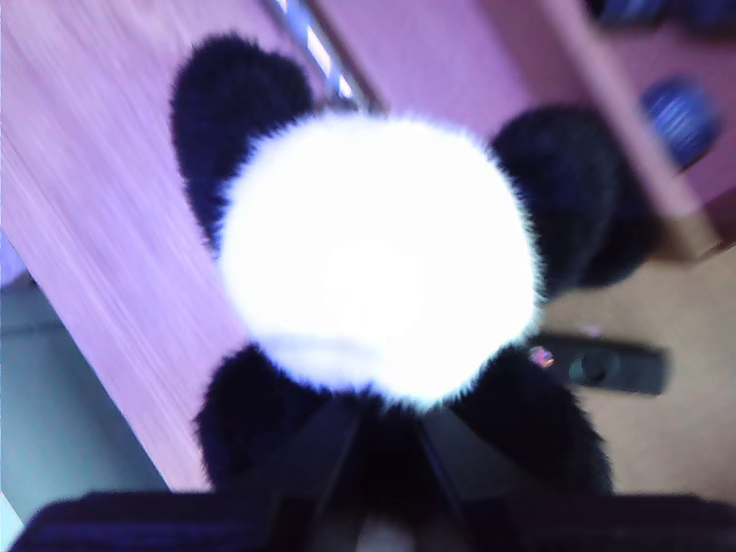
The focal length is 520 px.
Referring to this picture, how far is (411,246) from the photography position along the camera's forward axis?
0.320 feet

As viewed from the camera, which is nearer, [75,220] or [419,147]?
[419,147]

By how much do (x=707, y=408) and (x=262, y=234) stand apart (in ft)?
0.696

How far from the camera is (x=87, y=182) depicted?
9.34 inches

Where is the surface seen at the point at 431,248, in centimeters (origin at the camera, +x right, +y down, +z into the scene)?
(1.1, -0.5, 9.8)

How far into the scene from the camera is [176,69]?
0.755 feet

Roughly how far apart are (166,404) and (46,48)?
0.169 metres

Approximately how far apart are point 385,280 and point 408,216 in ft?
0.042

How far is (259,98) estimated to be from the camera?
128mm

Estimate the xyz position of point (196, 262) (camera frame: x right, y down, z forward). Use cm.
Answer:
(-8.0, -0.6, 23.6)

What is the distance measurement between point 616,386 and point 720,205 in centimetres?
8.5

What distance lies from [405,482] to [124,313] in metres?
0.181

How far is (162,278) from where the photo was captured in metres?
0.238

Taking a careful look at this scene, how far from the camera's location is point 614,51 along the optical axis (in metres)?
0.211

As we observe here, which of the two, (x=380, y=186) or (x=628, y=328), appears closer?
(x=380, y=186)

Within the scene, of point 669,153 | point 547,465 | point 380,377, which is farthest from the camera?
point 669,153

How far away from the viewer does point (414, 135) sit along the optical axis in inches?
4.05

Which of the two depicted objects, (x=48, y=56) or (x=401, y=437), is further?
(x=48, y=56)

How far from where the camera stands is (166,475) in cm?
24.5

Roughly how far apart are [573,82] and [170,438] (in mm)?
223

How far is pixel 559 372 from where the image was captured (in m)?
0.215

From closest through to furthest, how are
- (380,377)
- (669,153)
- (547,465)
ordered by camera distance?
1. (380,377)
2. (547,465)
3. (669,153)

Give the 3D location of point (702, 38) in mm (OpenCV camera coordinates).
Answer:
(129, -94, 207)
